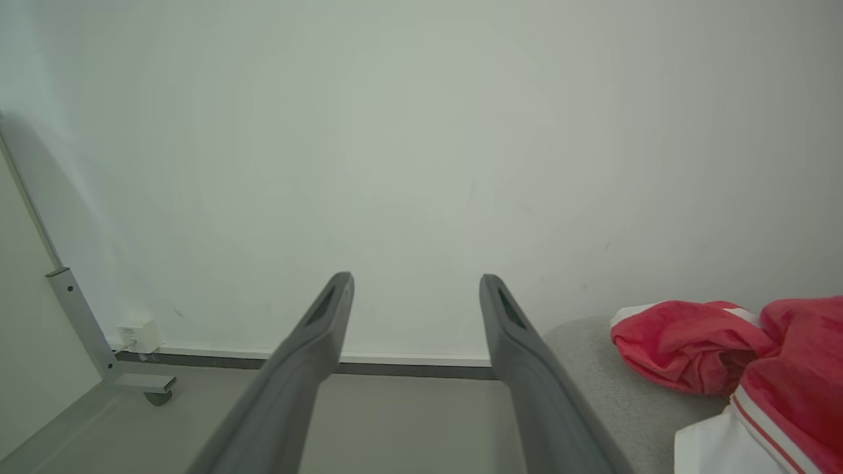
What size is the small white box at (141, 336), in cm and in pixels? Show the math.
Actual size ≈ 9.6 cm
Edges: (123, 343), (157, 331)
Apparent size = √((157 - 123)² + (343 - 331)²) = 36 px
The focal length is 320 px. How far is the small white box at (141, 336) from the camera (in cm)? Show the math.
Distance from the camera = focal length × actual size / apparent size = 320 × 9.6 / 36 = 85.3 cm
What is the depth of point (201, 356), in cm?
90.3
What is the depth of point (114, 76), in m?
0.633
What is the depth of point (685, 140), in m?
0.545
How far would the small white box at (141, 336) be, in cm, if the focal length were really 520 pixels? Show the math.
Distance from the camera = focal length × actual size / apparent size = 520 × 9.6 / 36 = 138.7 cm
